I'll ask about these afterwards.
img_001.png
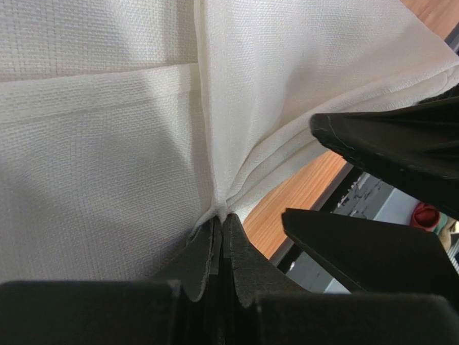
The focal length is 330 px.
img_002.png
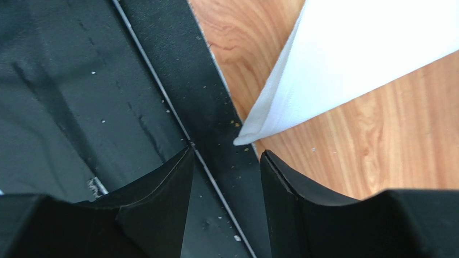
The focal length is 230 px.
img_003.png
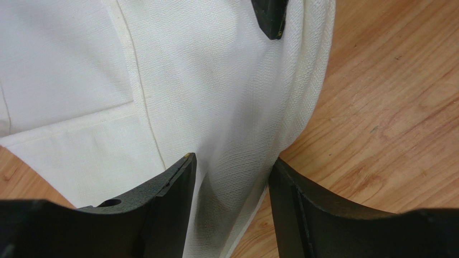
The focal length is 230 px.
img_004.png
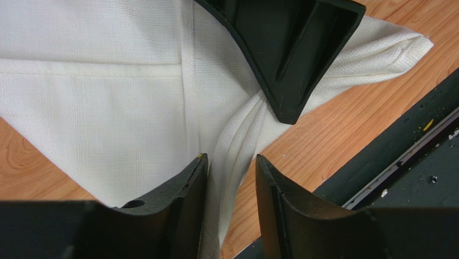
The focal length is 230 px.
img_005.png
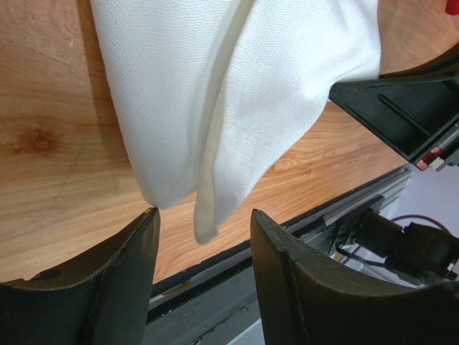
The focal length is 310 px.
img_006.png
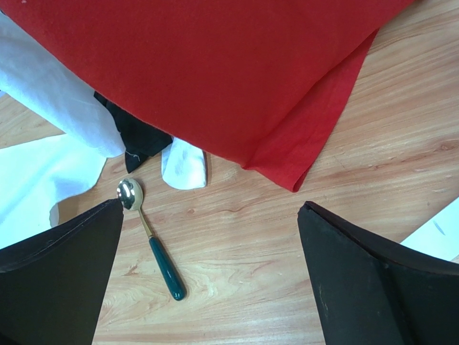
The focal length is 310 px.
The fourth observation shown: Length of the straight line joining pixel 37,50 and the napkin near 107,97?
Estimated: 5.7 cm.
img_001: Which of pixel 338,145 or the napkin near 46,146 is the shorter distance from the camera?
It's the napkin near 46,146.
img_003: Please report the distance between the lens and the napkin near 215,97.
Around 16.2 cm.
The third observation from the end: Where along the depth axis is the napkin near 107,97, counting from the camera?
I'd say 16.5 cm.
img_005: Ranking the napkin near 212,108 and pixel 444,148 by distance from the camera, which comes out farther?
Pixel 444,148.
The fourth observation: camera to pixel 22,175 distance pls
It's roughly 16.7 cm from the lens.
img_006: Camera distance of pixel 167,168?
It's about 39.4 cm away.
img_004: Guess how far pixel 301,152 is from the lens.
It's roughly 18.2 cm from the lens.
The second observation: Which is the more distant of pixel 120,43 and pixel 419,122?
Pixel 419,122 is farther.
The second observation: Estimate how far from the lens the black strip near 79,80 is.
Somewhere near 13.4 cm.
